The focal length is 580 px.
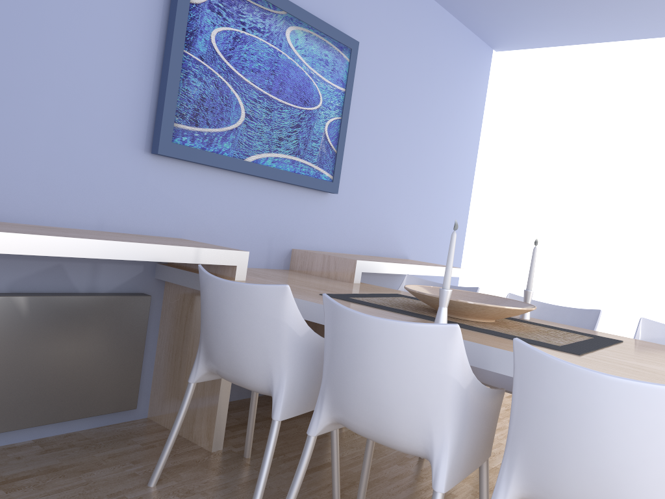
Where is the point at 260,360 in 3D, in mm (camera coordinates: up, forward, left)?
(-352, 1832, 230)

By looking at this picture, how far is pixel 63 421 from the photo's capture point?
2.26 metres

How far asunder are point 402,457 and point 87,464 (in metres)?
1.33

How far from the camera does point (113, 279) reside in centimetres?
243

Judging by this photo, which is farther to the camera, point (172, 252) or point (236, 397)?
point (236, 397)

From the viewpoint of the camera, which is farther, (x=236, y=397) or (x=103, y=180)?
(x=236, y=397)

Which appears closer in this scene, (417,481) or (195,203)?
(417,481)

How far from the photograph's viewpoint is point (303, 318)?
2034mm

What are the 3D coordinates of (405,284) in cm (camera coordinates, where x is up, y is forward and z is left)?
(-19, 320, -41)

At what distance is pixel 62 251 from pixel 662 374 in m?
1.77

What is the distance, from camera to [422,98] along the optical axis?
13.6 feet

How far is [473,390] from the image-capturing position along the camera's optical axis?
152cm

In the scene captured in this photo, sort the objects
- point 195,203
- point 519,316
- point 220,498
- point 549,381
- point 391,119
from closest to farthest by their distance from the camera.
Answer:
1. point 549,381
2. point 220,498
3. point 519,316
4. point 195,203
5. point 391,119

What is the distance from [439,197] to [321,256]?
1725 mm

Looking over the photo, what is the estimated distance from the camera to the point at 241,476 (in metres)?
2.19

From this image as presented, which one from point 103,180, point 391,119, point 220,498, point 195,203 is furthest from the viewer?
point 391,119

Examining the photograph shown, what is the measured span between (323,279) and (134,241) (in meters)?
1.15

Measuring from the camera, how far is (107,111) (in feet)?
7.60

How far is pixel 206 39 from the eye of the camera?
256 centimetres

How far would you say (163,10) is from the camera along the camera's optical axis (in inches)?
96.5

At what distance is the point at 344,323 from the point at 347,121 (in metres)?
2.07

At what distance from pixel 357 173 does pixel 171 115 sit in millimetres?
1472

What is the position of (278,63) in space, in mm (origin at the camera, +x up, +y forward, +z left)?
(943, 2918, 271)
